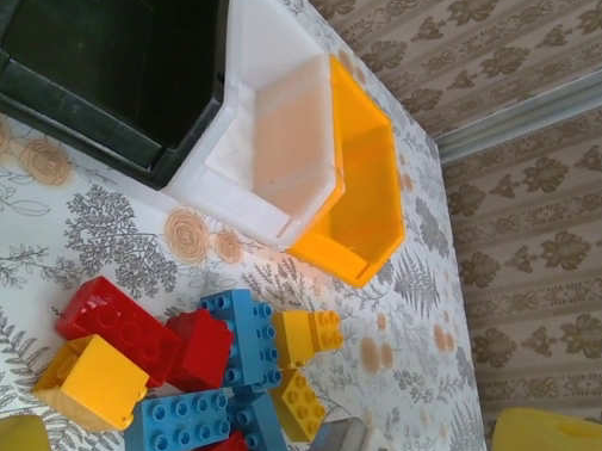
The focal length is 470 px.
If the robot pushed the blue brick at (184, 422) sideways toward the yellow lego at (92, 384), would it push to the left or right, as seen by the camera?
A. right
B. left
B
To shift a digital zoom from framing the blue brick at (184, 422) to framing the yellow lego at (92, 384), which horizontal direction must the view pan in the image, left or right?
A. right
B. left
B
